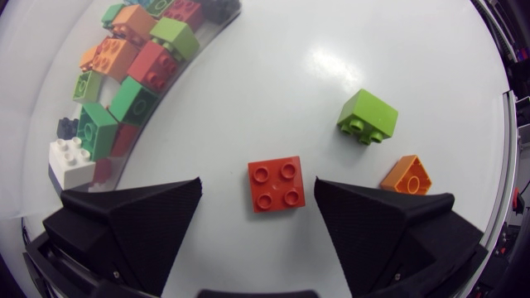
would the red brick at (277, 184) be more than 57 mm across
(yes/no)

no

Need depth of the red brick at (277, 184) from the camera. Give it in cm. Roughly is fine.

11 cm

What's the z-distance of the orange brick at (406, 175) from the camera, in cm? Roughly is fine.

10 cm

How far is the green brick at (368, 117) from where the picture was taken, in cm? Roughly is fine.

10 cm

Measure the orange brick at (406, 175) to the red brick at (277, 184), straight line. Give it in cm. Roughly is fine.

10 cm

